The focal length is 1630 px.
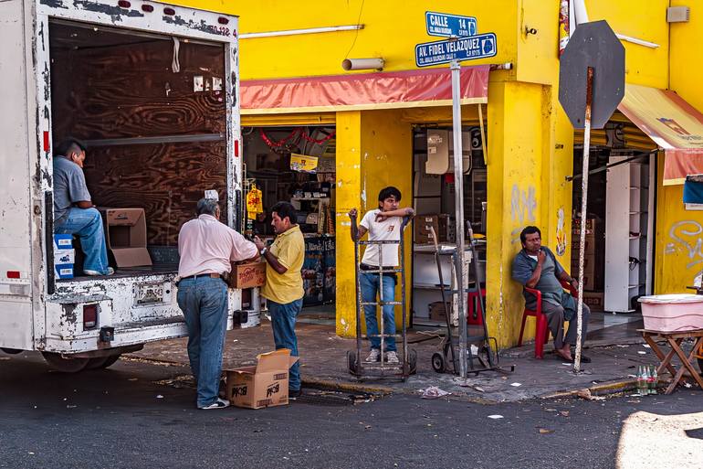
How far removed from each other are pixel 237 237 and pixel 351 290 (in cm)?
556

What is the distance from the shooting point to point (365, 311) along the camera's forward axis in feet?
52.0

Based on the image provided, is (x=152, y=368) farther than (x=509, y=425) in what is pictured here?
Yes

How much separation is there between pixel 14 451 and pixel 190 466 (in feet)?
4.21

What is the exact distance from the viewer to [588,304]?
23.1 m

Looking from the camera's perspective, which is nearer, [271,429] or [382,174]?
[271,429]

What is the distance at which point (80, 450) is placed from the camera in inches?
428

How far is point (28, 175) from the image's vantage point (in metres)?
11.8

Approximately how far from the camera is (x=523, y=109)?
1776 centimetres

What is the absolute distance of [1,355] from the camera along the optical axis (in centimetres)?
1766

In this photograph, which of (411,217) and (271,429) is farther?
(411,217)

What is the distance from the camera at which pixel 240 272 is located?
1363 cm

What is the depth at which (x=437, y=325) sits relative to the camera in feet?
65.4

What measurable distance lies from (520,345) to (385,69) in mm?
3475

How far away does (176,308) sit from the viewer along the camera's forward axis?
13.6 metres

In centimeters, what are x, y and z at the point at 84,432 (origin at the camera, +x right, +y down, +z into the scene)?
(-192, 143, 1172)

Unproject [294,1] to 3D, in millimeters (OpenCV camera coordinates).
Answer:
(-691, -2821, 19720)

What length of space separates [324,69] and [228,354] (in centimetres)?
386

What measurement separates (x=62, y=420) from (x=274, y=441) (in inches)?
77.7

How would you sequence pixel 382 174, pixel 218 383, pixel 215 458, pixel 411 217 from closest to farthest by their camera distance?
pixel 215 458 → pixel 218 383 → pixel 411 217 → pixel 382 174

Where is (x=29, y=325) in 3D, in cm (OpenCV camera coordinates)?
(-238, 67, 1203)

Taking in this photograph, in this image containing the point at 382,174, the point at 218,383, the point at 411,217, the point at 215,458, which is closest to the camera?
the point at 215,458

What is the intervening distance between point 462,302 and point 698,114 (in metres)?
7.80
